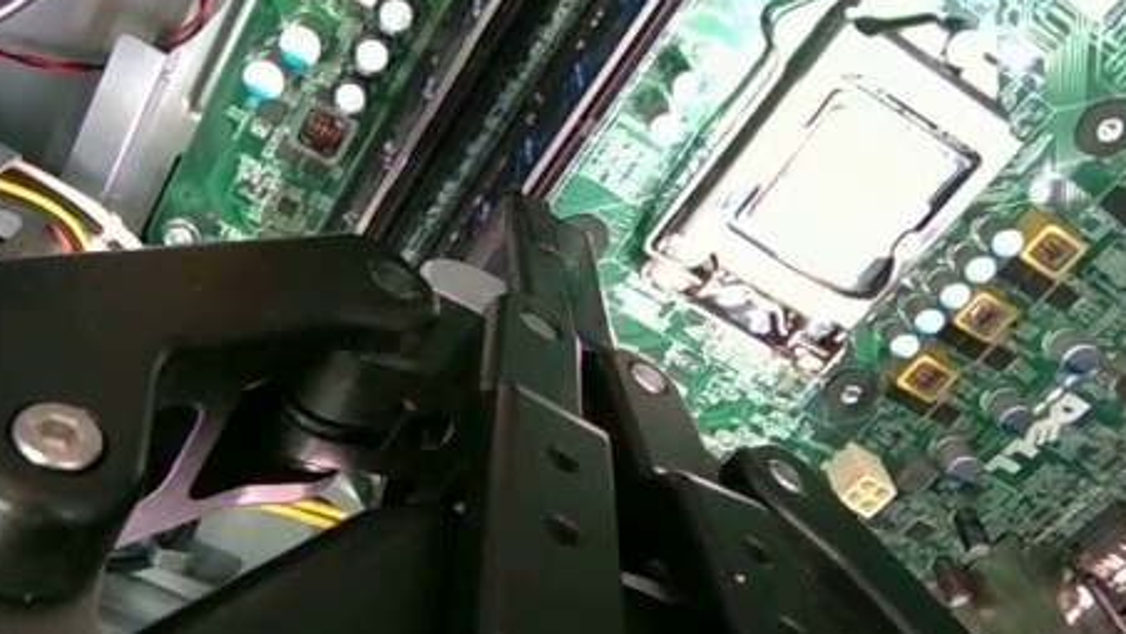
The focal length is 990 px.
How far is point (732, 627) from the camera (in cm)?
8.1
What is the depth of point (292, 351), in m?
0.10
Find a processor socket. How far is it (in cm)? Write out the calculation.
Position in the image: (861, 142)
Opposite edges: (758, 336), (925, 16)
Size in the image = √((925 - 758)² + (336 - 16)²) = 361 px
Physical size ≈ 7.2 cm
Depth = focal length × physical size / size in the image = 990 × 7.2 / 361 = 19.7 cm
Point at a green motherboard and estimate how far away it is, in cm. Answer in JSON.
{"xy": [915, 182], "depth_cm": 19.5}
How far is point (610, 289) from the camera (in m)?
0.22
